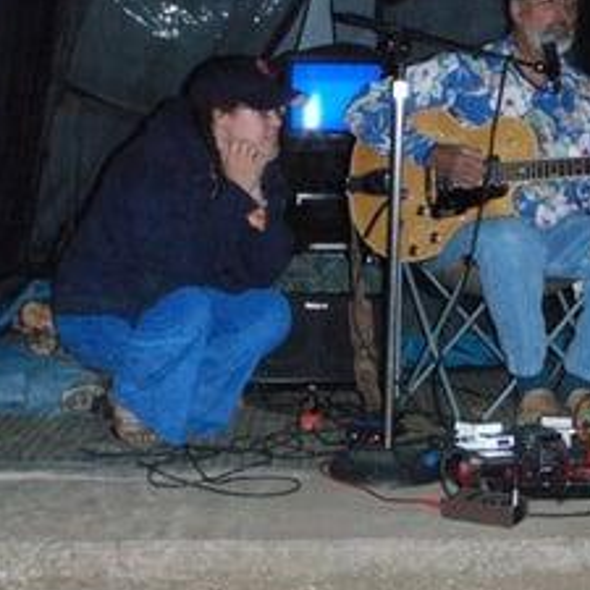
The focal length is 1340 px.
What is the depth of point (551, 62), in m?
4.301
